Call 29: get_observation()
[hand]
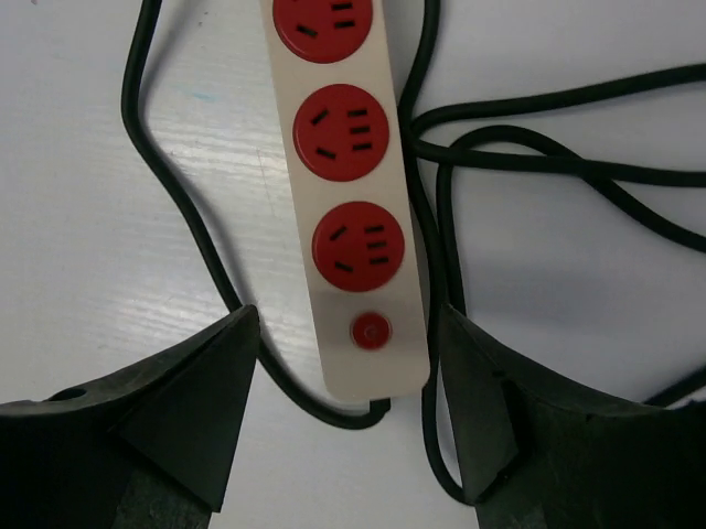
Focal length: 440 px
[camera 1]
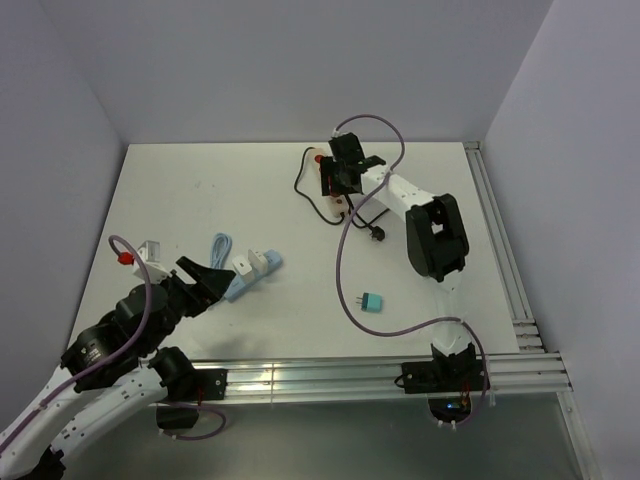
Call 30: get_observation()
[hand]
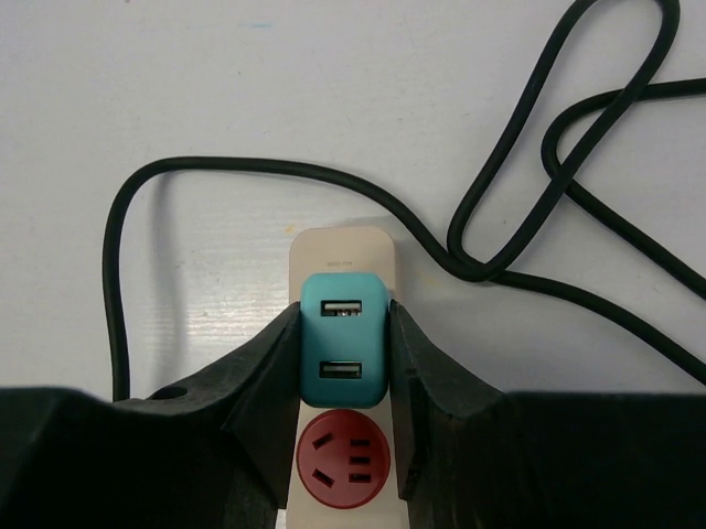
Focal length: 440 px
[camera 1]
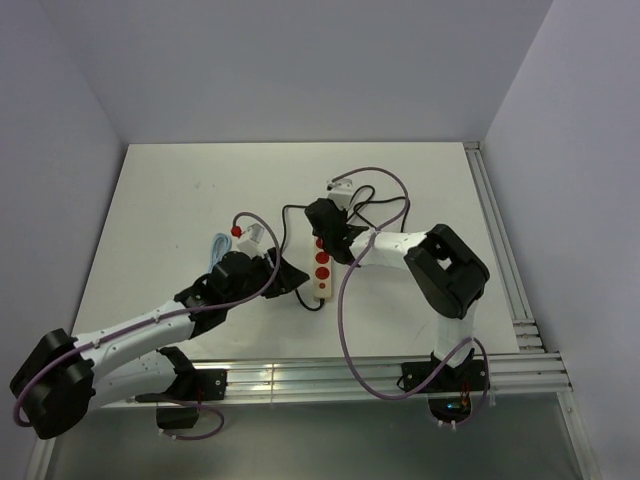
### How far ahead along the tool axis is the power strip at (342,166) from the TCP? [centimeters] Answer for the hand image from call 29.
5.3

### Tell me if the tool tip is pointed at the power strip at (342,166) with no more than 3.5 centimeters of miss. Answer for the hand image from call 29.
yep

